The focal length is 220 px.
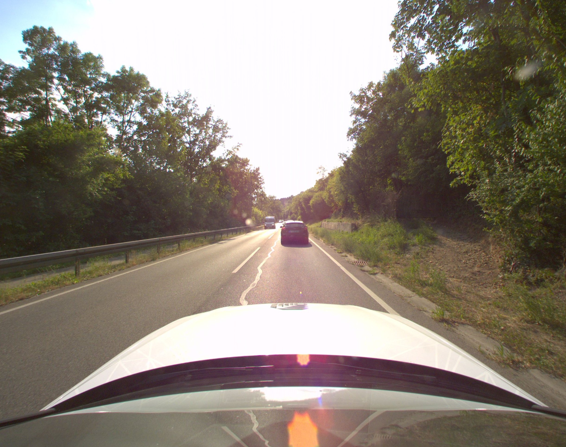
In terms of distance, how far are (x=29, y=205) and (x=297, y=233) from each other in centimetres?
1162

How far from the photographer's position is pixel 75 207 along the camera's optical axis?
9584 mm

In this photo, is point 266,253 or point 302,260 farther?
point 266,253

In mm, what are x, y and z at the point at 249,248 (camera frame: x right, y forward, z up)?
(-1750, 12033, -1317)

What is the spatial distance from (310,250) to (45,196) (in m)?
10.8

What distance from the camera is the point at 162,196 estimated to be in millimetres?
17584

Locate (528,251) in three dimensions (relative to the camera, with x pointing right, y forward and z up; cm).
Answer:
(547, 495, -62)

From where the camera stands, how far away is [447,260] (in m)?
6.84

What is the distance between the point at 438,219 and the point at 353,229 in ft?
18.4

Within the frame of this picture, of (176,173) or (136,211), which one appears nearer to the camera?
(136,211)

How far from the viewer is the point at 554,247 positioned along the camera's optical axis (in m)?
4.94

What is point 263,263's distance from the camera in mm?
7921

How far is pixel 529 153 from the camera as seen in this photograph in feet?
12.7

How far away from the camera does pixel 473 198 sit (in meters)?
5.42

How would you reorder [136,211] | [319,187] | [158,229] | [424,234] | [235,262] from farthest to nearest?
[319,187], [158,229], [136,211], [424,234], [235,262]

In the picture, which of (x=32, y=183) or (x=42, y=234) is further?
(x=42, y=234)

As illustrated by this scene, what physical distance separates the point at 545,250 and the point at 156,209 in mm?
19043

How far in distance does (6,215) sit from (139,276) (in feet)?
18.6

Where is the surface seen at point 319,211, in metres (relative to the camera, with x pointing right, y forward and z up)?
(7.23, 44.13, 2.46)

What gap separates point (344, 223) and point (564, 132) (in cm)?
1542

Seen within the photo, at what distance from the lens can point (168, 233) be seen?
18.4 m

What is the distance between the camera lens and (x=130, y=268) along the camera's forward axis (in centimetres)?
765

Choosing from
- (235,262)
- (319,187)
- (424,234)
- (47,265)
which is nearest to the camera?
(47,265)
